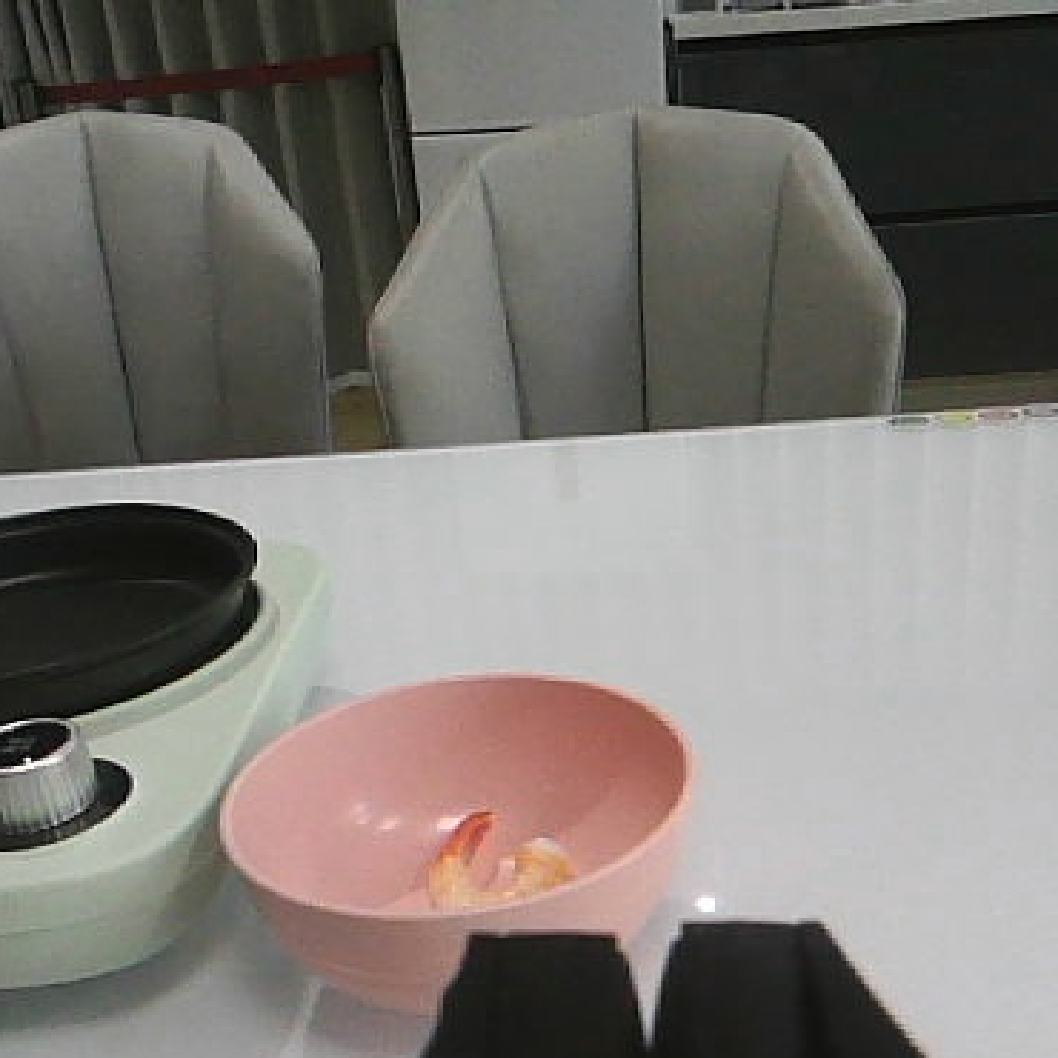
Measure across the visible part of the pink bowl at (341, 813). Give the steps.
Physical span ≈ 12.7 cm
Opposite edges: (257, 903), (688, 749)
Span in the image = √((688 − 257)² + (903 − 749)²) = 458 px
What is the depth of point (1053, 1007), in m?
0.383
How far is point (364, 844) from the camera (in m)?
0.438
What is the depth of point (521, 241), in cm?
130.5
